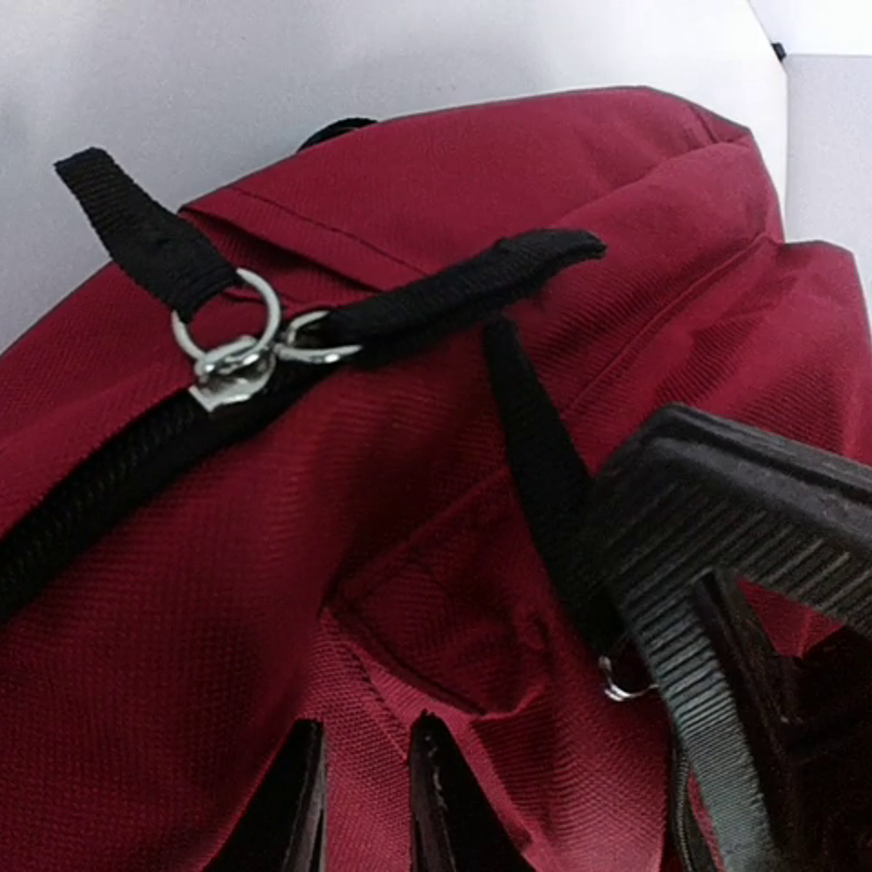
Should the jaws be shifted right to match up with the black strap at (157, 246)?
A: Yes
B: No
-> B: No
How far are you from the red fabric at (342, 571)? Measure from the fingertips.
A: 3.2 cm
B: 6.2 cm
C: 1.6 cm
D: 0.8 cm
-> A: 3.2 cm
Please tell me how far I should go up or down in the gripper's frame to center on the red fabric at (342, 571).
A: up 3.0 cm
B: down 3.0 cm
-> A: up 3.0 cm
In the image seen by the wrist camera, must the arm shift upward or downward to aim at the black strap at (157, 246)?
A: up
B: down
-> A: up
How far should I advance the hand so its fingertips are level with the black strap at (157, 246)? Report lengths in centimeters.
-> 1.8 cm
